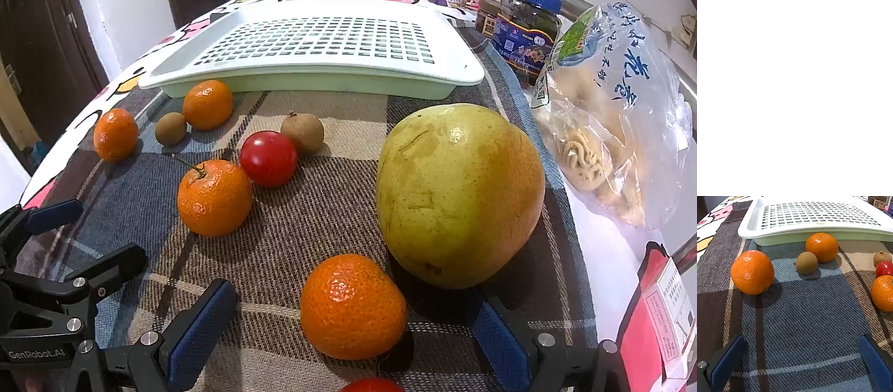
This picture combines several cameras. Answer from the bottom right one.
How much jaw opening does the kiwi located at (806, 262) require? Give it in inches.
approx. 1.0in

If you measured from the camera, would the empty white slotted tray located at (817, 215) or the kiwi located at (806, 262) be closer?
the kiwi

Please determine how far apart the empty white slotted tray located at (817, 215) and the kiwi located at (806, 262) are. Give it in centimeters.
approx. 17.2cm

